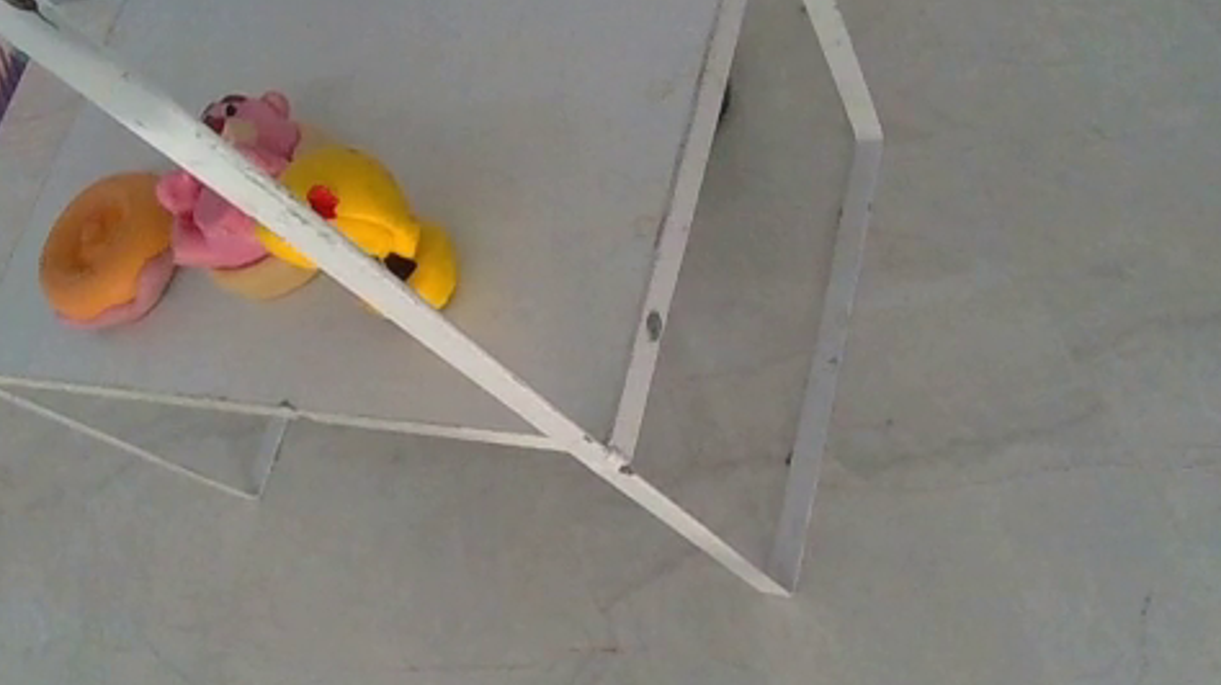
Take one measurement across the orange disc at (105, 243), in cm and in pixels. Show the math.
True size: about 5.8 cm
Edge pixels: (60, 313), (151, 173)
Size in the image = sqrt((151 - 60)^2 + (313 - 173)^2) = 167 px
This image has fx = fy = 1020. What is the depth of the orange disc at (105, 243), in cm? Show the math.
Distance from the camera = focal length * true size / size in the image = 1020 * 5.8 / 167 = 35.4 cm
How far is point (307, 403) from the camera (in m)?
0.301
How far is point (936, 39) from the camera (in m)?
0.441
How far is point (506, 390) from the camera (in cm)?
21.6
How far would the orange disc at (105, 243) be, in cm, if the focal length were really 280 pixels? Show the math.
Distance from the camera = focal length * true size / size in the image = 280 * 5.8 / 167 = 9.7 cm
